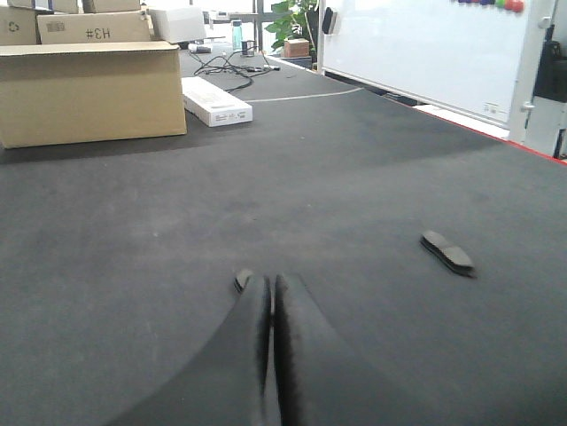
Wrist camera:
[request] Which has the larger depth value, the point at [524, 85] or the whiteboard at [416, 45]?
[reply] whiteboard at [416, 45]
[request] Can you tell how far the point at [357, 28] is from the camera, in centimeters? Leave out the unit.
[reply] 175.2
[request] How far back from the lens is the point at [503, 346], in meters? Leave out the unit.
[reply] 0.477
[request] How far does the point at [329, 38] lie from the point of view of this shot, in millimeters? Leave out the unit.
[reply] 1993
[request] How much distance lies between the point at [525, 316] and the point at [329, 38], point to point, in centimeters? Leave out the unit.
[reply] 170.3
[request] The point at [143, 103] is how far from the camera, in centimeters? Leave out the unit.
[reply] 112.6
